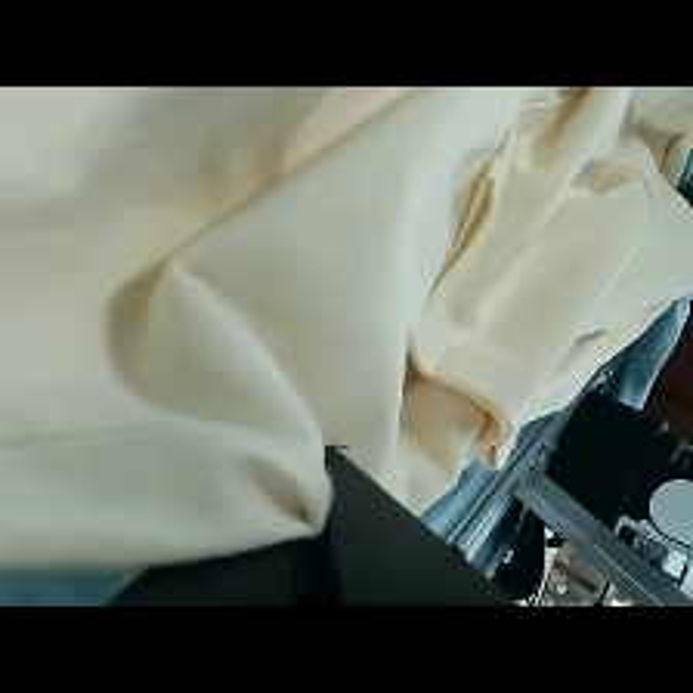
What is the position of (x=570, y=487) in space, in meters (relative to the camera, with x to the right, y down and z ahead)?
(0.215, 0.112, 0.646)

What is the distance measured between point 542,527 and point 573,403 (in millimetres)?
118

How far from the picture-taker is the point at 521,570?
706 mm

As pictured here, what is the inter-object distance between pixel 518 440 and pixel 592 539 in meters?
0.09

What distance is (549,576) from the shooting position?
2.271 feet

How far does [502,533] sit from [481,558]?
0.03 meters

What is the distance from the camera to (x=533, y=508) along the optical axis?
1.934ft

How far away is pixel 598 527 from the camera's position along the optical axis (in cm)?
58.0

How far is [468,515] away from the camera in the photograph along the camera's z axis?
55.5 cm

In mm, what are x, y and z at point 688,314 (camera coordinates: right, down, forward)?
(343, -42, 698)

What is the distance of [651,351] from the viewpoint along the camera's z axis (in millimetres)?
711

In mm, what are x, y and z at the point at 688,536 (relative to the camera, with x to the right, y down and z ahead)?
(290, 142, 589)

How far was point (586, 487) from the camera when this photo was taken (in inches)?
25.15

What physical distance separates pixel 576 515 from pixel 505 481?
6.2 cm

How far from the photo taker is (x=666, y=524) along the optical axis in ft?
1.97

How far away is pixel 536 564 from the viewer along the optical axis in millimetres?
693
